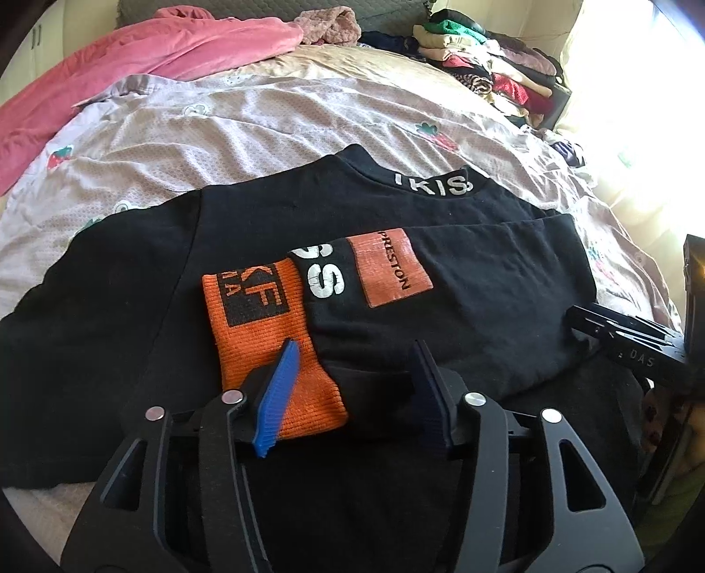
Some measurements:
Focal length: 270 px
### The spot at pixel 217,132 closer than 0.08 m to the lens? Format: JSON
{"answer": false}

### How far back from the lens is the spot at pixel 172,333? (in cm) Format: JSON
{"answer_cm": 10.7}

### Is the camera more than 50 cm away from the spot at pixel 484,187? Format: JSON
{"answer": false}

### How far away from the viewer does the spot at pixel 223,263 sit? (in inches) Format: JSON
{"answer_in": 5.3}

